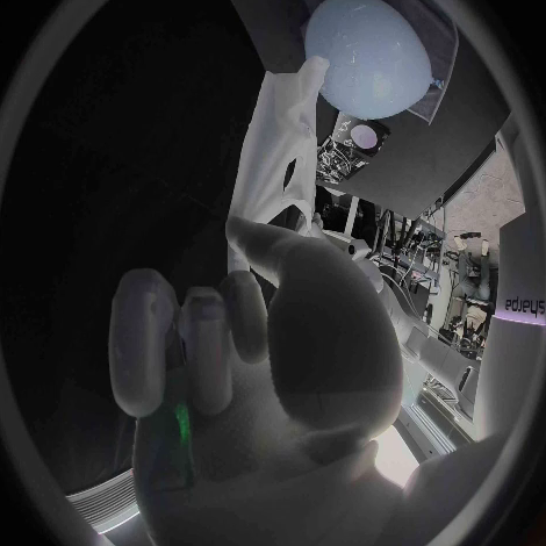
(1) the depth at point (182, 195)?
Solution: 0.485 metres.
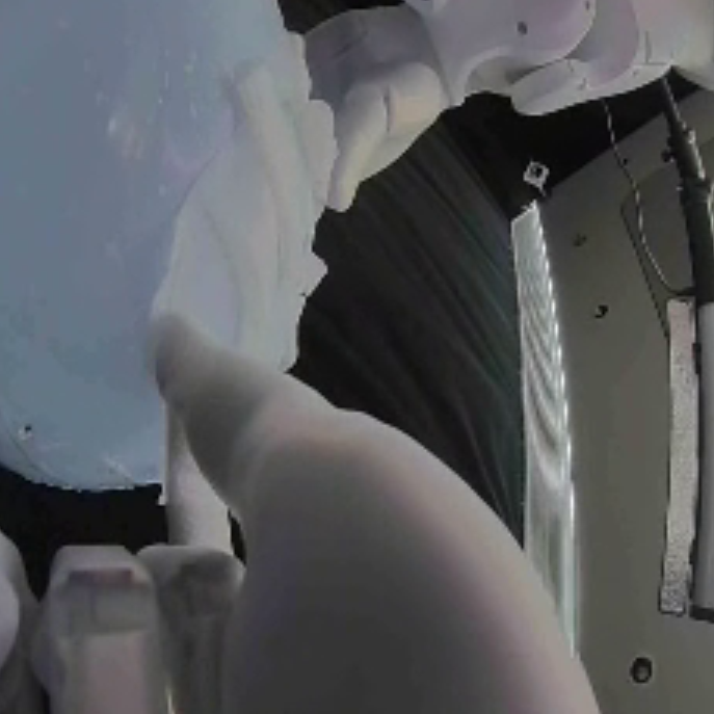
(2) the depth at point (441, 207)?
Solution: 2.074 metres.
